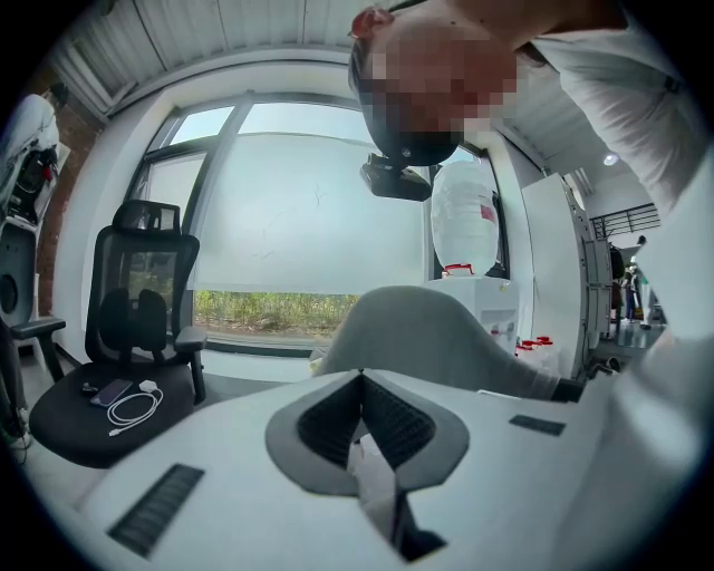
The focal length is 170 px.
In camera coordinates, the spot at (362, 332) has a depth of 27.2 cm.
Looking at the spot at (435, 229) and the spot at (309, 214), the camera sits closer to the spot at (435, 229).
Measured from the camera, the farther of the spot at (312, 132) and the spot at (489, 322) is the spot at (312, 132).
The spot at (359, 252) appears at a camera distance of 107.7 cm.
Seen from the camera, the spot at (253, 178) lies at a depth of 94.8 cm.
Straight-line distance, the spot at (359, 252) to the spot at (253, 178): 92.0 cm.
